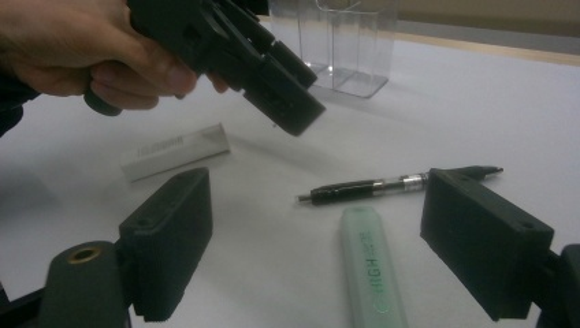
Query: I need to know which of the pen at [402, 183] and the highlighter at [370, 269] is farther from the camera. Answer in a sentence.
Result: Comparing the pen at [402, 183] with the highlighter at [370, 269], the object at greater depth is the pen.
Query: What's the depth of pixel [118, 21] in this frame (centimeters)? Answer in a sentence.
Result: Pixel [118, 21] appears at a camera distance of 16.9 cm.
Query: Which is nearer to the camera, would you say: pixel [186, 78] or the small white box at [174, 149]? Answer in a sentence.
Result: Between the small white box at [174, 149] and pixel [186, 78], the nearer to the camera turns out to be pixel [186, 78].
Query: Distance from the pen at [402, 183] to pixel [93, 123] (centimeters)? Answer in a sentence.
Result: distance from pixel [93, 123] to the pen at [402, 183] is roughly 33.1 cm
Query: which is deeper pixel [162, 234] or pixel [539, 171]
Answer in a sentence.
Result: In this photo, of pixel [162, 234] and pixel [539, 171], the more distant one is pixel [539, 171].
Query: how far pixel [118, 21] from the highlighter at [370, 269]
Report lengths in centimeters. Answer in a sentence.
Result: The 3D distance between pixel [118, 21] and the highlighter at [370, 269] comes to 19.7 cm.
